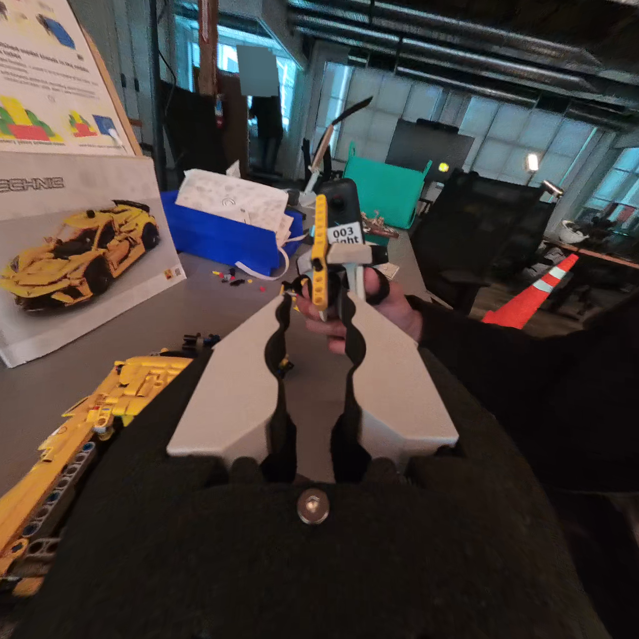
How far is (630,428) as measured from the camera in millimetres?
259

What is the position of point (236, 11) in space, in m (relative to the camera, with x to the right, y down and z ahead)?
(-1.285, -4.790, 4.164)

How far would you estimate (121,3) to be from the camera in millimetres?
3445

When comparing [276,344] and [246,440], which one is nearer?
[246,440]

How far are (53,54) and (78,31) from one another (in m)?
0.064

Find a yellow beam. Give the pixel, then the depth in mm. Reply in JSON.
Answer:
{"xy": [319, 252], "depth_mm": 172}

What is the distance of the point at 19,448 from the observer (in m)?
0.218

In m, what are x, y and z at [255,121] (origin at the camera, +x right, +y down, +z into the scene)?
(-1.056, -3.261, 4.418)

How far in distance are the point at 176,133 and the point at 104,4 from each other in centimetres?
430.7

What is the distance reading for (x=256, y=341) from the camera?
9.6 cm

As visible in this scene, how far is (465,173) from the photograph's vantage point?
49.41 inches

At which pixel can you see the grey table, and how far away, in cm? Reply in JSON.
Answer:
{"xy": [215, 311], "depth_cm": 43.5}

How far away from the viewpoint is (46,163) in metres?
0.277

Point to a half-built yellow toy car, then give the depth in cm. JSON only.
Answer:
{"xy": [86, 428], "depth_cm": 19.1}

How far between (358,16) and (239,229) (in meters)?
5.960

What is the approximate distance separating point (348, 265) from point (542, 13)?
5764 mm

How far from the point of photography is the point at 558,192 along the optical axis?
3.751 metres

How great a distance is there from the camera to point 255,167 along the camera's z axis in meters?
4.574

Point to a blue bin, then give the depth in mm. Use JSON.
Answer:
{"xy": [221, 235], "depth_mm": 547}

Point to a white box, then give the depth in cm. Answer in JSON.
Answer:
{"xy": [79, 249], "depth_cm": 31.7}

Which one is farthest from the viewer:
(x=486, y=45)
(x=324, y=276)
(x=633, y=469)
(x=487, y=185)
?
(x=486, y=45)

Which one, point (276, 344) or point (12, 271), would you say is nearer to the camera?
point (276, 344)
